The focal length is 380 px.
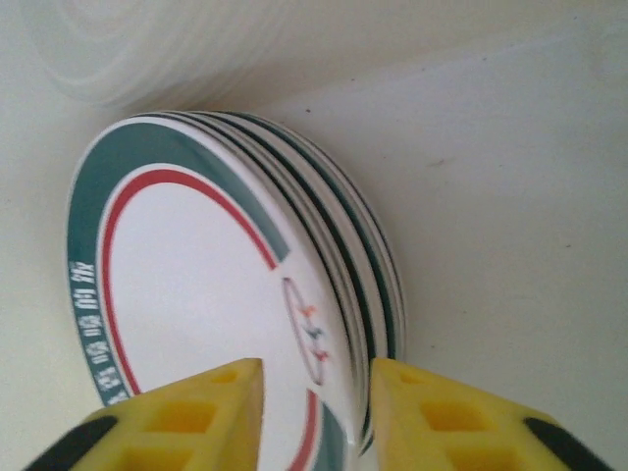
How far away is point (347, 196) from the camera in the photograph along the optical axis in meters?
0.138

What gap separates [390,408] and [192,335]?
12.1 cm

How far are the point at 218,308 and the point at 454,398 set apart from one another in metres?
0.108

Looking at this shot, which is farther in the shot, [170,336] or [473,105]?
[170,336]

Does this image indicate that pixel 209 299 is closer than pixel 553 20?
No

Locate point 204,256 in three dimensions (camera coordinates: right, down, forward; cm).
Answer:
(-4.6, 1.0, 15.4)

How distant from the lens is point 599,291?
0.120 m

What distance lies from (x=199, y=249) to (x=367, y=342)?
7.6cm

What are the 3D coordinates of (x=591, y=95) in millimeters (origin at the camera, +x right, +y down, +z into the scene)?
(81, -40, 112)

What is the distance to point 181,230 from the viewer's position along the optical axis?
160 mm

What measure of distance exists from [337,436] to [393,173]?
97mm

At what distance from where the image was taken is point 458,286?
0.145 meters

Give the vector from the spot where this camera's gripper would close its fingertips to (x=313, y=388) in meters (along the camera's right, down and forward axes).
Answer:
(-0.002, 0.018, 0.036)

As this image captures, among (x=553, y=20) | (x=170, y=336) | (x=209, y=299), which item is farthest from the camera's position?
(x=170, y=336)

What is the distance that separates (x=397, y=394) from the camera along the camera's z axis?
0.072 meters

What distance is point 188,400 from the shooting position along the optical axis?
70mm

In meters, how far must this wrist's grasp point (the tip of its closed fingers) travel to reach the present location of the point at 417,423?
0.035

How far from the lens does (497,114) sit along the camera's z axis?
0.127 metres

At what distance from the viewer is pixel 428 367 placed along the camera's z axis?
159mm

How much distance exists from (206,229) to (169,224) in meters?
0.025

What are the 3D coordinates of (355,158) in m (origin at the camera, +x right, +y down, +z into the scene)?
(0.016, -0.031, 0.160)

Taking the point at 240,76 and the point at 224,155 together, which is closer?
the point at 224,155

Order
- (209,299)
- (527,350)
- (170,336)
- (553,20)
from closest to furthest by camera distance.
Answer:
(553,20) < (527,350) < (209,299) < (170,336)

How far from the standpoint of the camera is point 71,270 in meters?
0.215

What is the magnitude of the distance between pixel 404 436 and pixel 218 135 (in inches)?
4.26

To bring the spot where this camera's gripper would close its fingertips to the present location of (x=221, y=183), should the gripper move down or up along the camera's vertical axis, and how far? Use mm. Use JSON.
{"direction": "up", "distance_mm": 52}

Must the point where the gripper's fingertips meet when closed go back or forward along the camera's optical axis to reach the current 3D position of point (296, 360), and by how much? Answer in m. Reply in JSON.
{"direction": "forward", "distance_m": 0.039}
